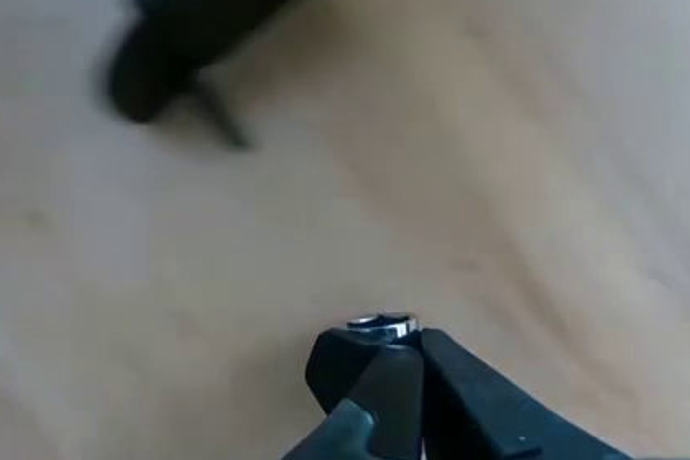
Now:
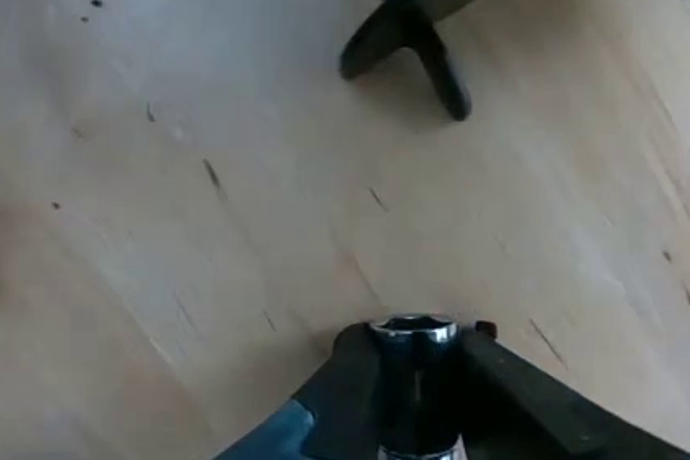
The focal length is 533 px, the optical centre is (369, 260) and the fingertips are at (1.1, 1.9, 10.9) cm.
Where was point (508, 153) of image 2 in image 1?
[295, 174]
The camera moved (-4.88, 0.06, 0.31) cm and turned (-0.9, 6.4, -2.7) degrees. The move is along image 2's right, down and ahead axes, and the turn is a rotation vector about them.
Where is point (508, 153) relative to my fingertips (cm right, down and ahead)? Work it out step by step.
Match in image 1: (295, 174)
Lens distortion: small
With the camera's turn undone = (295, 174) rotated by (0.9, -6.4, 2.7) degrees = (237, 159)
Shift in x = 237 - 508 = -271 px
Pixels from centre = 237 - 369 = -132 px
Depth = (focal length · move right - pixels from centre · move ahead) / shift = (533 · (-4.88) - (-132) · 0.31) / (-271) = (-2601.04 - (-40.92)) / (-271) = -2560.12 / (-271) = 9.4 cm
Right of the camera = (x - centre x) · depth / focal length = (508 - 369) · 9.4 / 533 = 2.5 cm
Down from the camera = (y - centre y) · depth / focal length = (153 - 260) · 9.4 / 533 = -1.9 cm
Offset = (right, down, depth) - fingertips = (2.5, -1.9, 9.4) - (1.1, 1.9, 10.9) = (1.4, -3.8, -1.5) cm
Between the fingers? no
